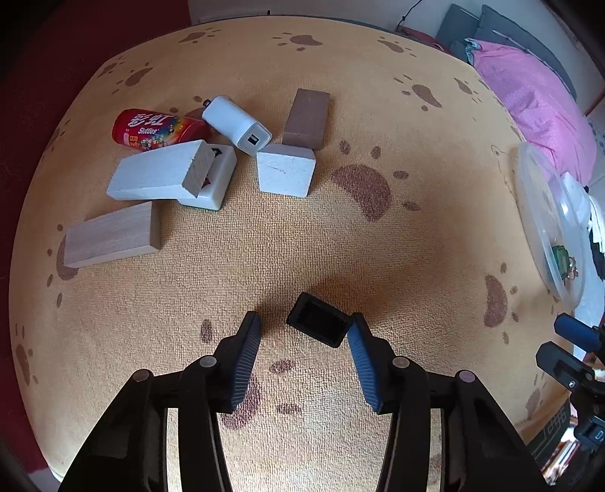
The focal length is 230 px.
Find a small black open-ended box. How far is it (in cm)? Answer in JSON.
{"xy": [312, 316], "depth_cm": 10.9}
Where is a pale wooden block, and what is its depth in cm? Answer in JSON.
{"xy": [124, 233], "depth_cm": 11.3}
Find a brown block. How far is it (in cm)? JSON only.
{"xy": [305, 123], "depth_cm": 14.3}
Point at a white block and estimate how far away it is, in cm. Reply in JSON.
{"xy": [286, 168], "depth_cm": 11.4}
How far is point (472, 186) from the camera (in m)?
0.168
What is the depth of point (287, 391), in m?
0.116
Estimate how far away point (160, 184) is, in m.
0.102
